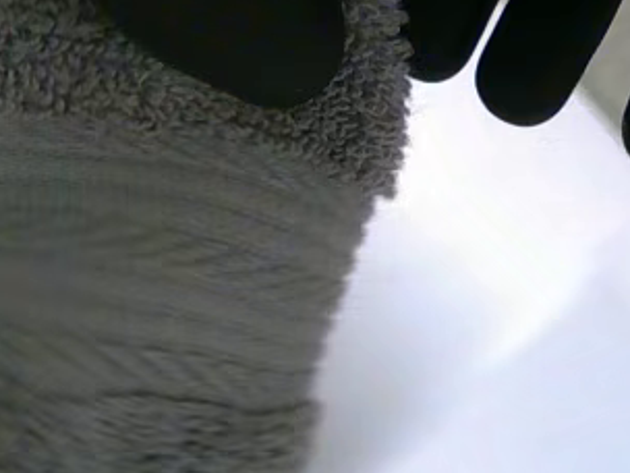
(1) Please determine how far apart the point at (x=471, y=137) and the point at (x=624, y=370) are. (Unit: cm) Answer in JSON.
Solution: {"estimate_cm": 14.7}
(2) What is the direct line distance between the point at (x=558, y=295) and the point at (x=562, y=216)? (Unit: cm) Answer in JSON.
Solution: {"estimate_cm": 7.1}
(3) How much distance separates the camera from the point at (x=471, y=137)? (Unit: cm) Answer in JSON.
Solution: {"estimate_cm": 44.7}
(4) If I'm looking through this camera, how far away is the point at (x=624, y=370)? (Unit: cm) Answer in JSON.
Solution: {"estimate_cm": 39.3}
(5) How much distance separates the camera from the point at (x=558, y=295)? (Unit: cm) Answer in JSON.
Solution: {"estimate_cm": 39.9}
(6) Between the point at (x=508, y=436) and the point at (x=421, y=405), what's the distance? (Unit: cm) Answer in JSON.
Solution: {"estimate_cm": 4.2}
